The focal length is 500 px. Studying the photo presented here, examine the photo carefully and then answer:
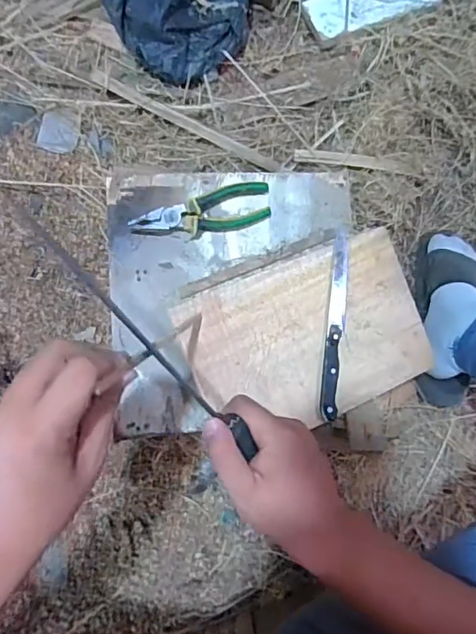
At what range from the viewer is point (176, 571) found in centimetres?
78.0

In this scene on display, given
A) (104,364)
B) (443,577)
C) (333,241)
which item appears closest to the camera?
(104,364)

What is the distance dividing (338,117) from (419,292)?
32.4 centimetres

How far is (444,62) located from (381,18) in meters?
0.13

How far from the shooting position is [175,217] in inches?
22.94

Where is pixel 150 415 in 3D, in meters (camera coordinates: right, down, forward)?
(-0.101, 0.112, 0.596)

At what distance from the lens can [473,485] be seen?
0.80 m

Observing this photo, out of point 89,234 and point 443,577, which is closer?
point 443,577

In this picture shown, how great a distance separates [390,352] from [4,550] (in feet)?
1.51

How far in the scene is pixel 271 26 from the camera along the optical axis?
837 mm

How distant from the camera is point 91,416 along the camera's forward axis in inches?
13.24

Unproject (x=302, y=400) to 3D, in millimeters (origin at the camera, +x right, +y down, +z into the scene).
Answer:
(76, 96, 591)

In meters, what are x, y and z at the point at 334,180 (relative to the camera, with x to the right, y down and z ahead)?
(0.127, -0.181, 0.642)

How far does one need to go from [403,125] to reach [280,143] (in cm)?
20.7

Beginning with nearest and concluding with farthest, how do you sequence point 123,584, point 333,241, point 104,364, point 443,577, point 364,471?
point 104,364, point 443,577, point 333,241, point 364,471, point 123,584

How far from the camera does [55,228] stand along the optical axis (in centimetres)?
81.7

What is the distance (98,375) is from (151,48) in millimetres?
646

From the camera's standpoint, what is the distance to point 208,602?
761 mm

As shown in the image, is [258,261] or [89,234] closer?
[258,261]

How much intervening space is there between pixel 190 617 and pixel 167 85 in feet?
2.69

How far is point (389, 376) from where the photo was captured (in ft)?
2.03

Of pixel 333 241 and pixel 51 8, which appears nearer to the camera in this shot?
pixel 333 241

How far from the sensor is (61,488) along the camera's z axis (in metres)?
0.31
